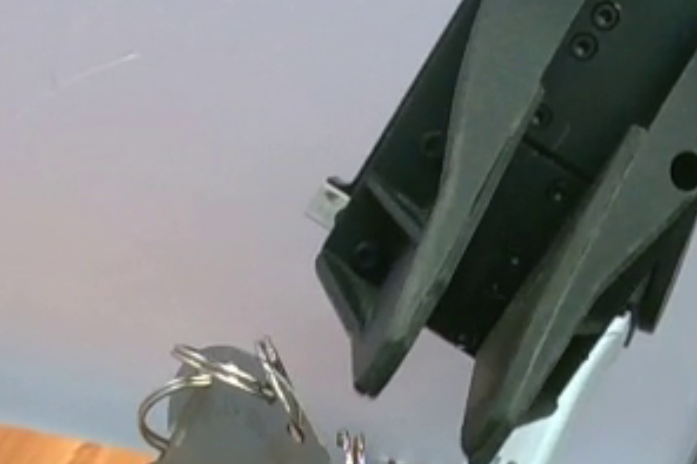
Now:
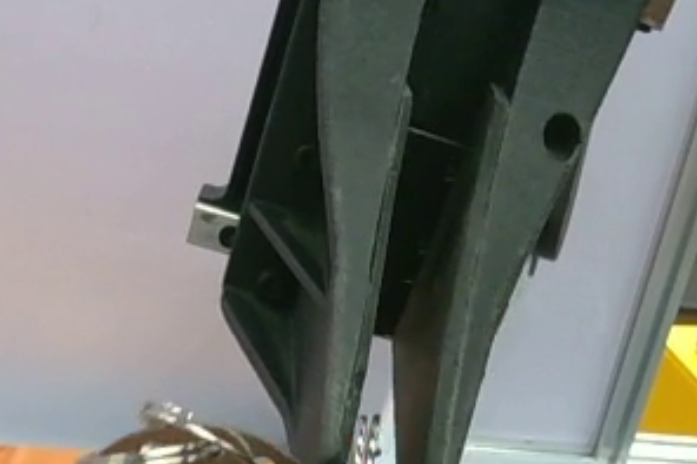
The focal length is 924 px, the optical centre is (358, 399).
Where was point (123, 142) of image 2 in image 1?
[243, 166]
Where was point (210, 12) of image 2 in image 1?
[343, 51]
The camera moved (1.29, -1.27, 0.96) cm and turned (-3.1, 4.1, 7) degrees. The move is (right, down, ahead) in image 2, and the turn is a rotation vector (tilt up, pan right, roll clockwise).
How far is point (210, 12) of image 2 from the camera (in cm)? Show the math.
Match in image 1: (343, 51)
Lens distortion: small
With the camera's turn undone = (343, 51) rotated by (3.1, -4.1, -7) degrees = (229, -1)
Parallax in x = 229 − 210 = 19 px
Pixels from centre = 229 − 358 = -129 px
Depth = (focal length × move right − pixels from centre × move ahead) ÷ parallax = (924 × 1.29 − (-129) × 0.96) ÷ 19 = (1191.96 − (-123.84)) ÷ 19 = 1315.8 ÷ 19 = 69.3 cm
